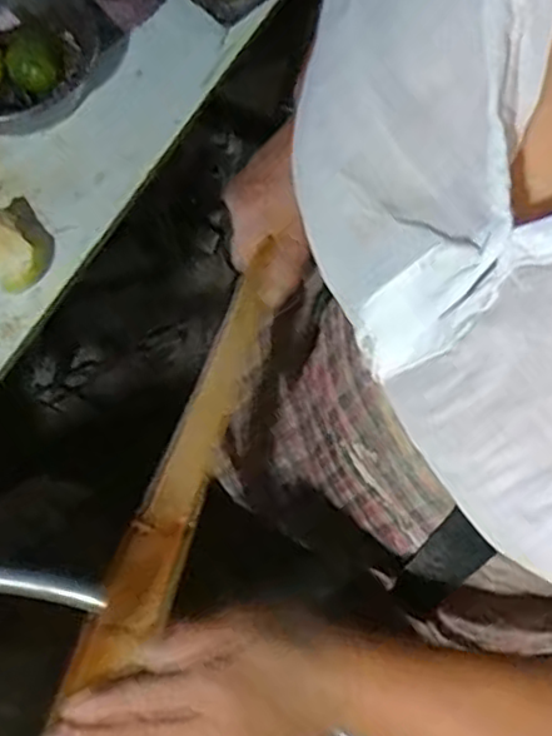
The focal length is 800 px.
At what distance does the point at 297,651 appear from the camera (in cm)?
39.7

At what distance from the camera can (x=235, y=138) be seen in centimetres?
144.8

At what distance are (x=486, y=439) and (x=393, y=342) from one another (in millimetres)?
47

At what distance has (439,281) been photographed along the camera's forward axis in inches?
10.08

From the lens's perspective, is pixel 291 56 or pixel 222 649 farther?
pixel 291 56

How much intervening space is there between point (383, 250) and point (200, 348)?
111.0 cm

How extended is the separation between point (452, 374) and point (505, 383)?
0.021m

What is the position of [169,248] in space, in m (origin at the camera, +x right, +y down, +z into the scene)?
(-0.189, -0.210, 1.419)

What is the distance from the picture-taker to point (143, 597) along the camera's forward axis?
0.440 meters

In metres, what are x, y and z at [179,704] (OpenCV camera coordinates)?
(-0.049, 0.170, 0.394)

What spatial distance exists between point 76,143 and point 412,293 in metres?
0.570

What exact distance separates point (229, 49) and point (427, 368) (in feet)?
2.061

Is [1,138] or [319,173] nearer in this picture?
[319,173]

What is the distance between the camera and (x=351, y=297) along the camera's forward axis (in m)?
0.286

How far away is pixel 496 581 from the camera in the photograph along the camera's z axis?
44.4cm

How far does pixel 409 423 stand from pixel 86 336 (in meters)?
1.132

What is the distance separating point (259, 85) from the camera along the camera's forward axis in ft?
4.713

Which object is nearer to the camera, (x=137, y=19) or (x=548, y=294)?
(x=548, y=294)

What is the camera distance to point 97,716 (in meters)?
0.403

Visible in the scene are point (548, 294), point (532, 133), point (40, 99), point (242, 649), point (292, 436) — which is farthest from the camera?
point (40, 99)

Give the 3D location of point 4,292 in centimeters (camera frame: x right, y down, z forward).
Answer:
(-23.9, -6.6, 69.6)

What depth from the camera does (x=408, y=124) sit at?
266 mm

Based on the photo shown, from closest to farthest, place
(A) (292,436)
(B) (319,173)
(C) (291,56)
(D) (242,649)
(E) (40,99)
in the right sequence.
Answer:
(B) (319,173) → (D) (242,649) → (A) (292,436) → (E) (40,99) → (C) (291,56)
